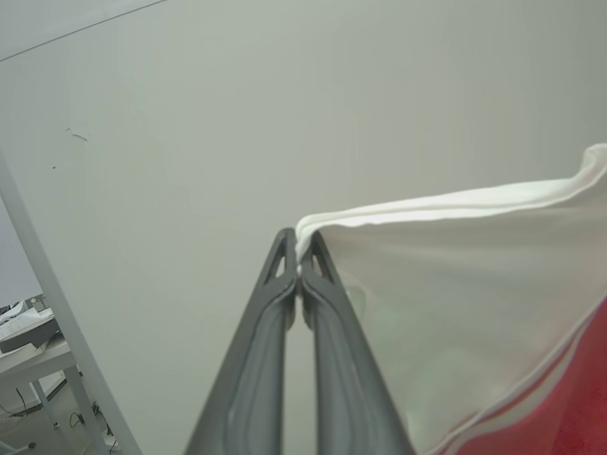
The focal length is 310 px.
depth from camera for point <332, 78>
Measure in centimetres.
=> 44.0
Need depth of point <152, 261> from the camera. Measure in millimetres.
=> 445
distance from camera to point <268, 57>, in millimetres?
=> 423
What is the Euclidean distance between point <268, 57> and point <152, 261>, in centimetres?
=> 33.9
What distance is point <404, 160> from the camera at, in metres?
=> 0.474
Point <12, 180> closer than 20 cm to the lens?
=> no
